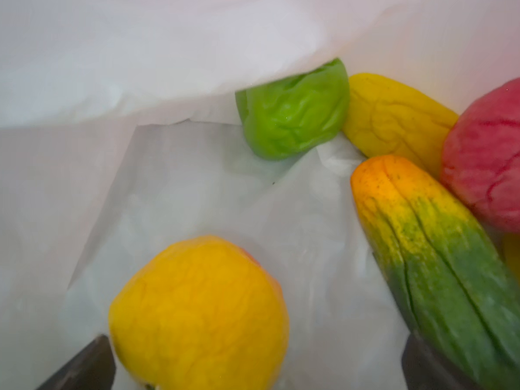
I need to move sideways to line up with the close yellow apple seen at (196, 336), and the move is 1.8 cm to the left.
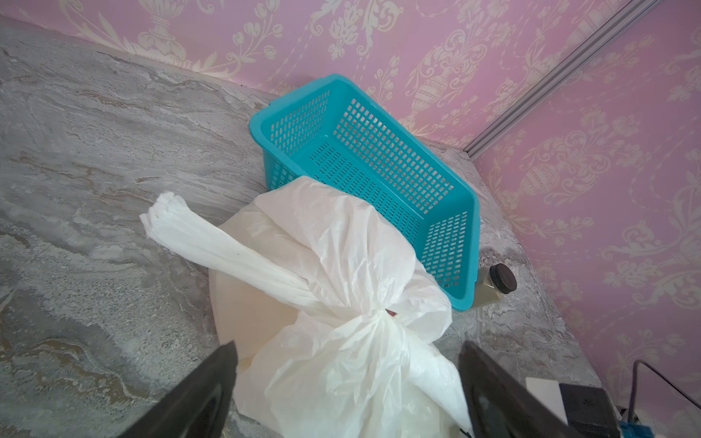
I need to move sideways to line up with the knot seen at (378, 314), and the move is 2.3 cm to the right.
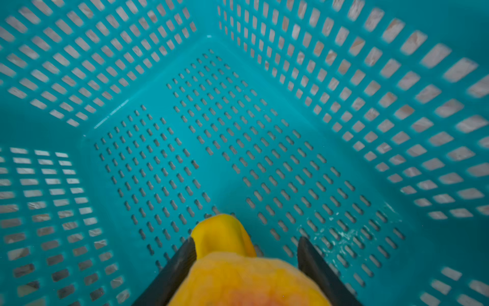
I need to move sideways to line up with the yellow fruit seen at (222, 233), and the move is 1.4 cm to the left.
